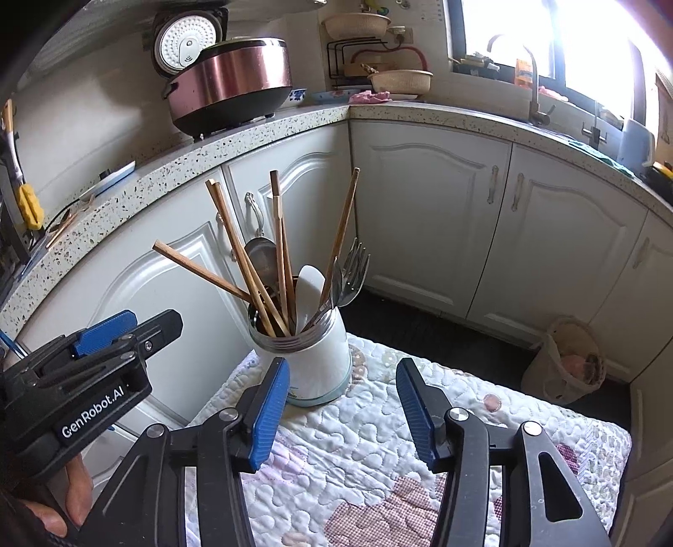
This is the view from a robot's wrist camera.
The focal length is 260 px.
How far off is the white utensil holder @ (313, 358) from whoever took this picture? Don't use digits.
twenty-three centimetres

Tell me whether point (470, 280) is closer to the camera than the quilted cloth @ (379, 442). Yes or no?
no

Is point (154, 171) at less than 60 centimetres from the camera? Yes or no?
yes

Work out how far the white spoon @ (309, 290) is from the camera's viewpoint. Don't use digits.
twenty-five centimetres

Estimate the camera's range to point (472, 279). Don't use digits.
seventy-eight centimetres

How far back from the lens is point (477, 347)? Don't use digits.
eighty-seven centimetres

